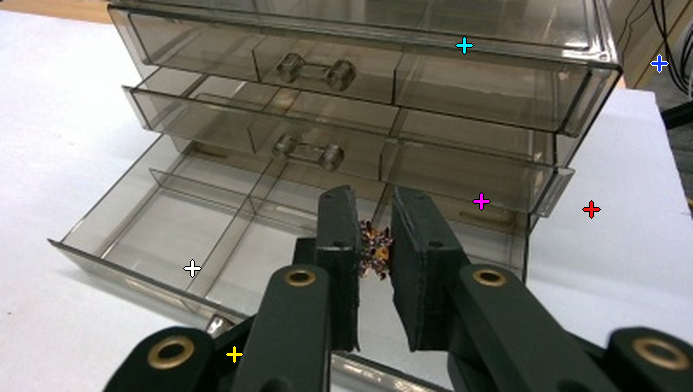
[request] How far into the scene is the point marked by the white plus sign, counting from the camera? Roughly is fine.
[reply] 204 millimeters.
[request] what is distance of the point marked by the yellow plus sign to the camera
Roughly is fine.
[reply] 65 millimeters.
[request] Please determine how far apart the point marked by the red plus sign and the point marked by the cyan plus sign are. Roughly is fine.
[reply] 140 millimeters.
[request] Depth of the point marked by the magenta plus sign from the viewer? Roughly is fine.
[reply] 175 millimeters.
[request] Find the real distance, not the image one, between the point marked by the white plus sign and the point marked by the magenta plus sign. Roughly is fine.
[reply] 155 millimeters.
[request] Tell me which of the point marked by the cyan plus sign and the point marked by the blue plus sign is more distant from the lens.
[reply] The point marked by the blue plus sign.
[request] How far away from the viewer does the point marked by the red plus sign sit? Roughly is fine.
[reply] 221 millimeters.
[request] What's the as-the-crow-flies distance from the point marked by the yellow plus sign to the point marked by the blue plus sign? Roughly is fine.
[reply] 1642 millimeters.
